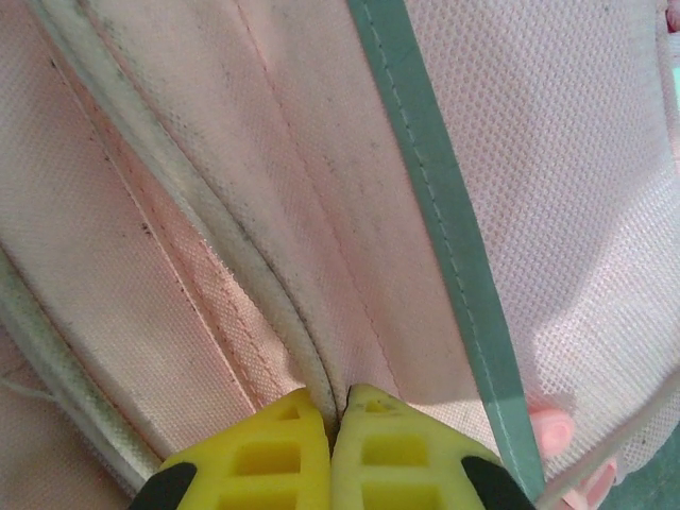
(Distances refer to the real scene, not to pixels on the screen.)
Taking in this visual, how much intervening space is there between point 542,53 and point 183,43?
75 millimetres

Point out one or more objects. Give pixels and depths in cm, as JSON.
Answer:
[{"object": "bag", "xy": [213, 213], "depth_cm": 7.2}]

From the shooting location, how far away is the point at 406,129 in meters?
0.090

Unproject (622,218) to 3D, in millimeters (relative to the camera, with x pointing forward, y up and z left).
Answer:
(108, 10, -75)

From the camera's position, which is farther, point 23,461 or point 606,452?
point 606,452

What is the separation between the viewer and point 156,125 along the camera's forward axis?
68 millimetres

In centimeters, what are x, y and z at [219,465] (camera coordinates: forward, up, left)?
(6.2, -3.1, 1.7)

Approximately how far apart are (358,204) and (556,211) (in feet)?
0.161

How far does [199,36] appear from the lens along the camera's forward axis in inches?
2.85

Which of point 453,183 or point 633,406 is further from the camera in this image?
point 633,406

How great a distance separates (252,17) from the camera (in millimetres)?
80

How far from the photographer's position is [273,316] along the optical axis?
78 millimetres

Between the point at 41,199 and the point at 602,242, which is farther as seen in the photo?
the point at 602,242

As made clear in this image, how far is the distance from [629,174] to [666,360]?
5.9 centimetres

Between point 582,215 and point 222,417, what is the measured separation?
0.101 metres

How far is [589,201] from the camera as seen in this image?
0.340 feet

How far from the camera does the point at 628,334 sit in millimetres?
115

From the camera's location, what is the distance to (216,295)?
0.304 ft
